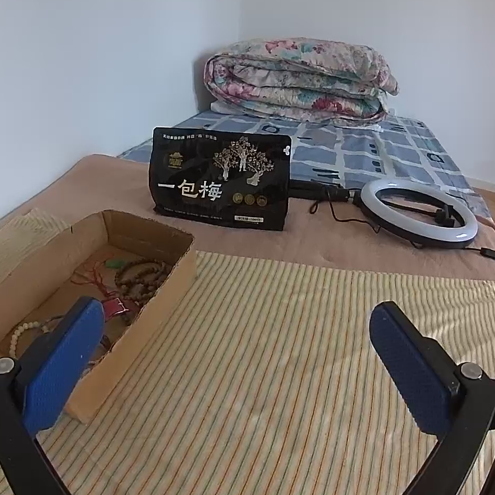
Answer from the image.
Would the black bag seen at (224,178) make it through a 9 cm-wide passage?
(A) Yes (B) No
B
Hey, which is nearer the camera, the striped cloth seen at (261,404) or the box seen at (38,291)?
(A) the box (B) the striped cloth
B
What's the real length of the black bag seen at (224,178), longest dimension?
(A) 23.4 cm (B) 5.9 cm (C) 3.0 cm (D) 11.8 cm
A
